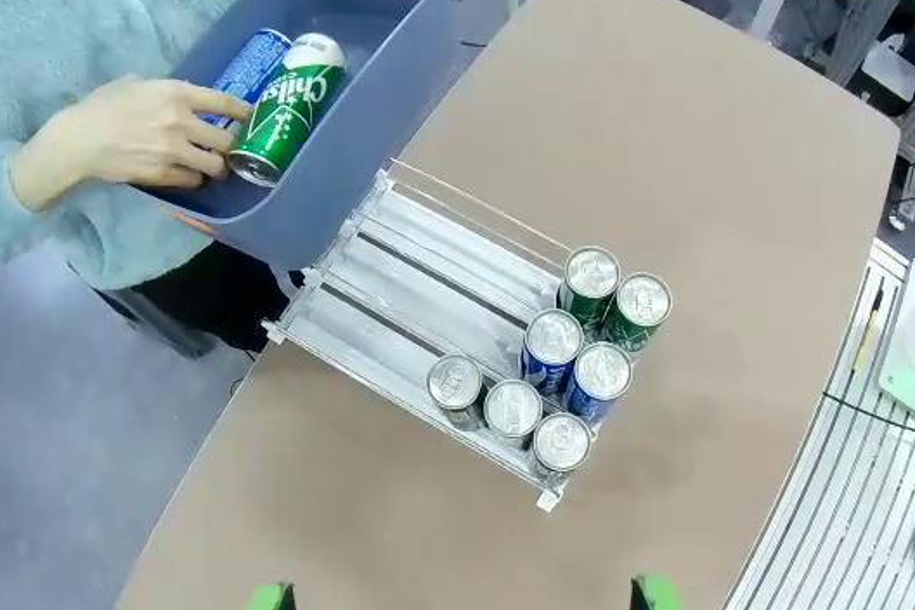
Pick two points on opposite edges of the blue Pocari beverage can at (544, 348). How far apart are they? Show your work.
Actual span ≈ 4.7 cm
Edges: (524, 341), (574, 360)
Apparent span = √((574 − 524)² + (360 − 341)²) = 53 px
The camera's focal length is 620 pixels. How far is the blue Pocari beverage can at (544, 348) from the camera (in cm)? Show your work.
Distance = focal length × actual span ÷ apparent span = 620 × 4.7 ÷ 53 = 55.0 cm
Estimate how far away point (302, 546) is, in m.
0.660
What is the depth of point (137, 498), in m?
1.569
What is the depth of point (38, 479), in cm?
159.0
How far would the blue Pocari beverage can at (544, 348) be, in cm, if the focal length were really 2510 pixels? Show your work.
Distance = focal length × actual span ÷ apparent span = 2510 × 4.7 ÷ 53 = 222.6 cm
